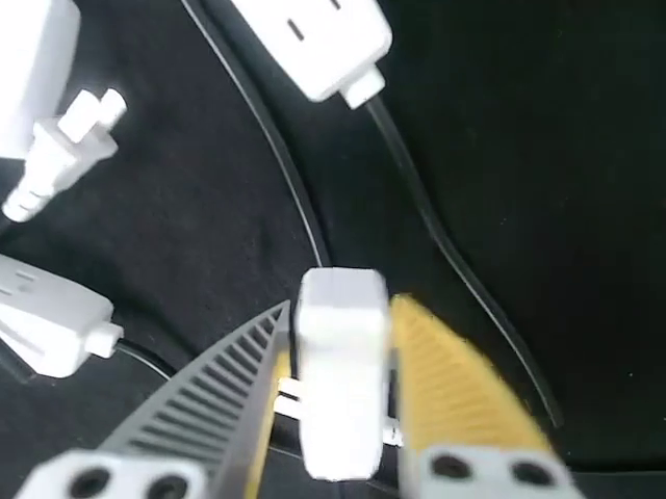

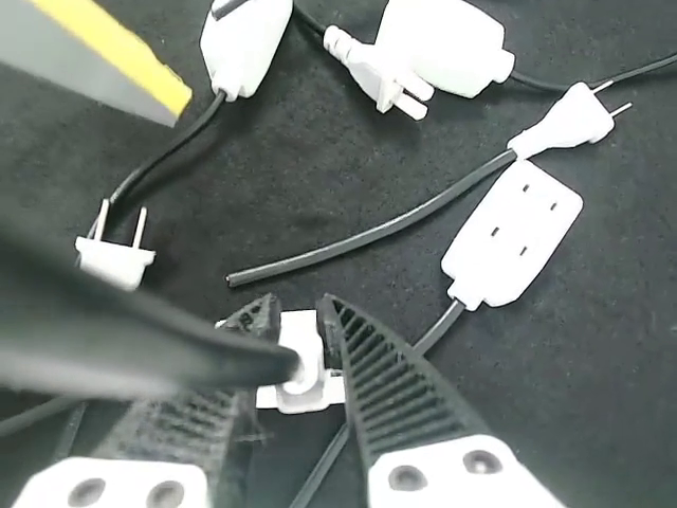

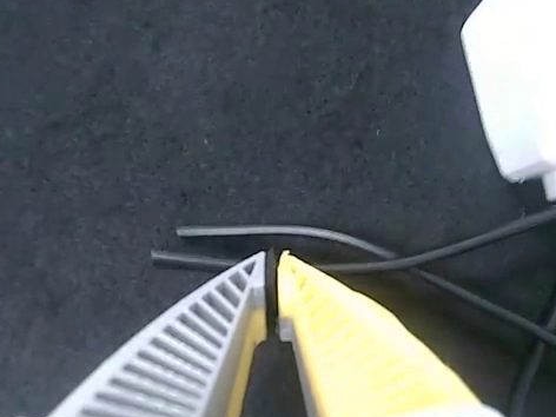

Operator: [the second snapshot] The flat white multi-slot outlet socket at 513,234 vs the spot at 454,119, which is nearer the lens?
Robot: The flat white multi-slot outlet socket at 513,234
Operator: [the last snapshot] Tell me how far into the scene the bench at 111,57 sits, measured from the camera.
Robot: 154 millimetres
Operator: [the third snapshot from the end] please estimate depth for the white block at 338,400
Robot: 122 millimetres
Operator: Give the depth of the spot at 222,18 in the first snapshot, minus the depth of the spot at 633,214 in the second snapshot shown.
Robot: -57 millimetres
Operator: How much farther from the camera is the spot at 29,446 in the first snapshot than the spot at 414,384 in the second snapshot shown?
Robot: 92 millimetres
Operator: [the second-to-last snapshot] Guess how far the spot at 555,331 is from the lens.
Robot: 182 millimetres
